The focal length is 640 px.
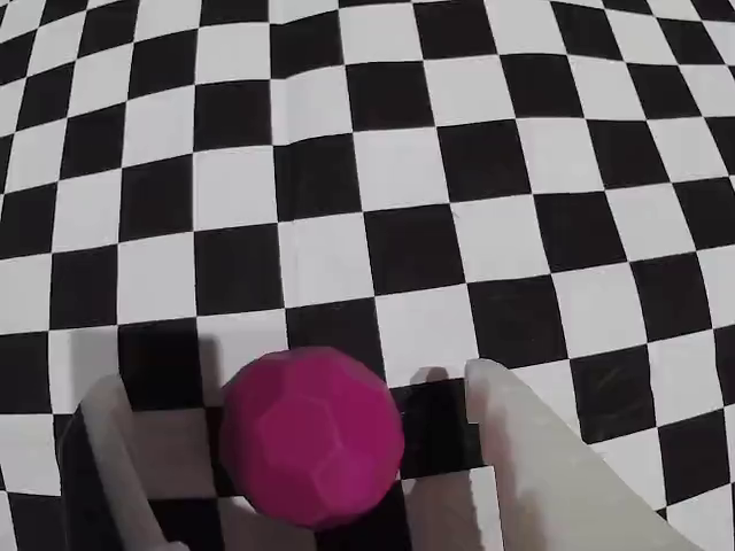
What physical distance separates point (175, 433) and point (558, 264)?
9.3 centimetres

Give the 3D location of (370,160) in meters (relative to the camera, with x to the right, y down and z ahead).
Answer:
(-0.010, -0.026, 0.145)

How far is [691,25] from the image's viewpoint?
17.1cm

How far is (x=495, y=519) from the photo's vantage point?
12.2cm

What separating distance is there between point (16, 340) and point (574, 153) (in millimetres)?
147

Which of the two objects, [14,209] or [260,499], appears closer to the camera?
[260,499]

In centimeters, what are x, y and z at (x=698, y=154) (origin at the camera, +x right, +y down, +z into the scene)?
(7.8, -3.2, 15.4)

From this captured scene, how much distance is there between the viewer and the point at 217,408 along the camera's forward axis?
12.5 cm

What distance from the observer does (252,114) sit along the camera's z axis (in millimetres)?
146

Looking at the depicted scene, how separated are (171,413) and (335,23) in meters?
0.107

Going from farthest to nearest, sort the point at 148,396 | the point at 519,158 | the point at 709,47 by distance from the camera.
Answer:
the point at 709,47 → the point at 519,158 → the point at 148,396

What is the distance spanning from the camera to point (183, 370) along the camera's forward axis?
0.414ft

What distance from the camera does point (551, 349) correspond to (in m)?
0.134

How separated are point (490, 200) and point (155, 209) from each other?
0.079 m

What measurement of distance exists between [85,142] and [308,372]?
0.309 feet

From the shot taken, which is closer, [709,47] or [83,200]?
[83,200]

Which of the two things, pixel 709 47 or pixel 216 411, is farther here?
pixel 709 47

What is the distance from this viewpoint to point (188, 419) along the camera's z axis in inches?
4.85

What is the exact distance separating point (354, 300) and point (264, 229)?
2.6 centimetres

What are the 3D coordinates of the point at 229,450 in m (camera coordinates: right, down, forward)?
(-0.031, 0.031, 0.099)

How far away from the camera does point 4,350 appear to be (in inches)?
4.82

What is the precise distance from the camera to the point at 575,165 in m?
0.149

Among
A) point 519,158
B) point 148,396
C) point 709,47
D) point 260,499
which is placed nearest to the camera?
point 260,499
